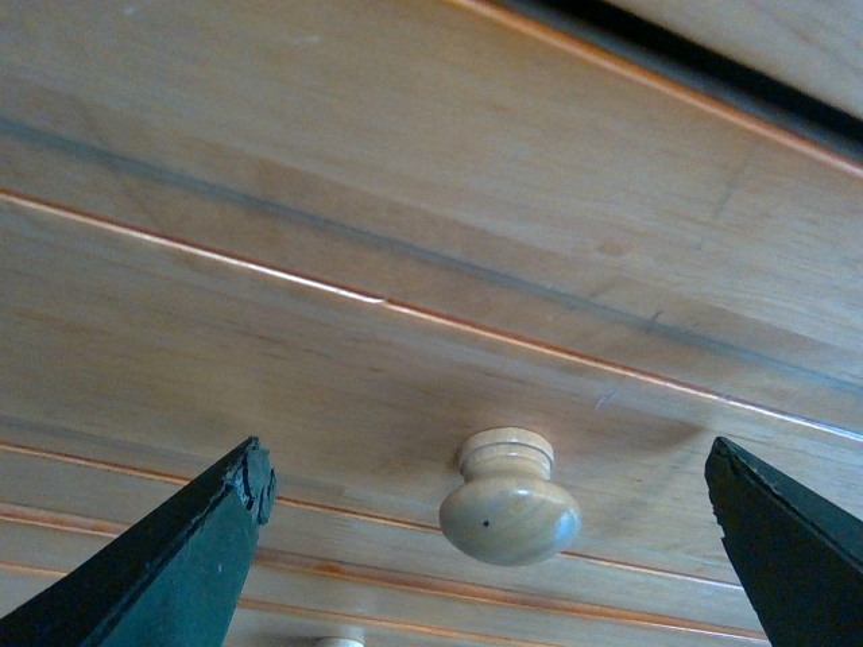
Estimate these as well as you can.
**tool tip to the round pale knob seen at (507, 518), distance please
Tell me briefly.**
The round pale knob seen at (507, 518) is located 1.4 centimeters from the end effector's fingertips.

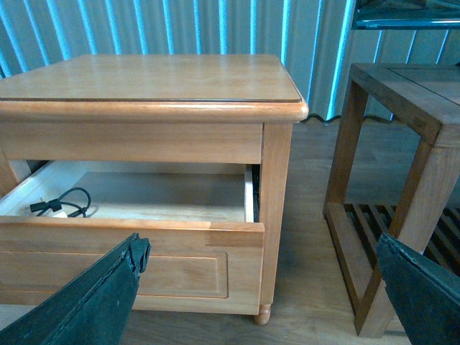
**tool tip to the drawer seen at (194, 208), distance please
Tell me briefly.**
The drawer seen at (194, 208) is located 39.3 centimeters from the end effector's fingertips.

